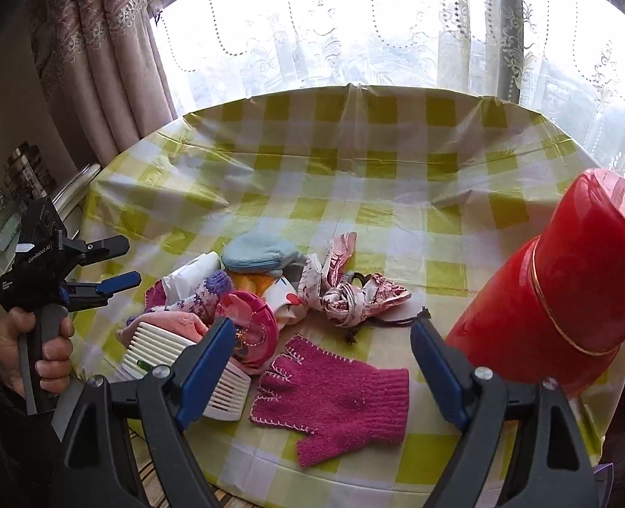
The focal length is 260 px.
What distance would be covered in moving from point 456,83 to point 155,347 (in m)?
0.590

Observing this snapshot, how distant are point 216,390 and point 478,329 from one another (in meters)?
0.212

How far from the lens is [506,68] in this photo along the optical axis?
302 mm

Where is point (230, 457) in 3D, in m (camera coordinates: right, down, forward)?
(-0.089, 0.213, 0.200)

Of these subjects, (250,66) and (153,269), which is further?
(250,66)

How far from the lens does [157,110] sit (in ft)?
1.488

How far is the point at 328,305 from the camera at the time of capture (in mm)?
262

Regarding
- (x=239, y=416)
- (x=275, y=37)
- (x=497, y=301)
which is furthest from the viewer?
(x=275, y=37)

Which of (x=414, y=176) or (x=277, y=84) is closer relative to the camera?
(x=414, y=176)

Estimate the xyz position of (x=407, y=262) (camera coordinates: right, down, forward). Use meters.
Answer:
(0.126, 0.012, 0.331)

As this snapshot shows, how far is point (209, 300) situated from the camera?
0.785 feet

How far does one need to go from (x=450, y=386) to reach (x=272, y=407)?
0.690 feet

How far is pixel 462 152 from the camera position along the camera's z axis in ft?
1.240

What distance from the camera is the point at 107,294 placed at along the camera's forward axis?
0.763 ft

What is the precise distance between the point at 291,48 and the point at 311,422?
2.067ft

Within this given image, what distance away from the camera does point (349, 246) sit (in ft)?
1.158

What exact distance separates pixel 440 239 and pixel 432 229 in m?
0.023

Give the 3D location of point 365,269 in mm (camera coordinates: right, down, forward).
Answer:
(70, 20, 336)

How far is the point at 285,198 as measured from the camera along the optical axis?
468mm

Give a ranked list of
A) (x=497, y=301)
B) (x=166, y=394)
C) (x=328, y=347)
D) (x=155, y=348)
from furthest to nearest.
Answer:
1. (x=328, y=347)
2. (x=155, y=348)
3. (x=497, y=301)
4. (x=166, y=394)

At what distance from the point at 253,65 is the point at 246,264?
0.458m

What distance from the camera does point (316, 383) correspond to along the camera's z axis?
0.240 metres

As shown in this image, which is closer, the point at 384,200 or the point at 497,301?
the point at 497,301
